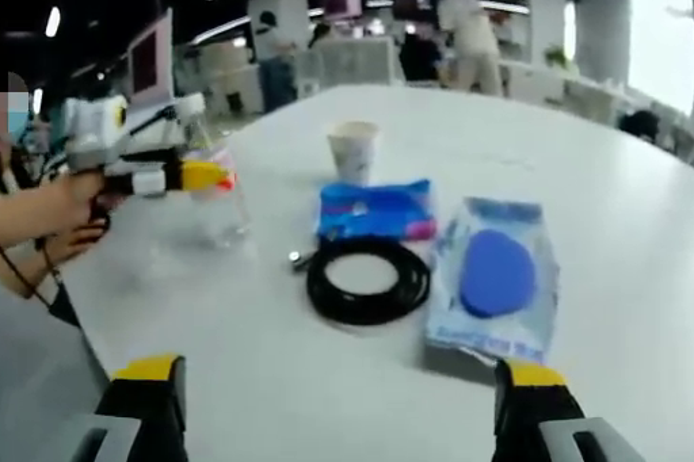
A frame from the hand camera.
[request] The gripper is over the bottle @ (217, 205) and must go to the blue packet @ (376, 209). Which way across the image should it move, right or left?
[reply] Right
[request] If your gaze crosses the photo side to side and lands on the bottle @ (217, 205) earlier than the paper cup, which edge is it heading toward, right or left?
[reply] Right
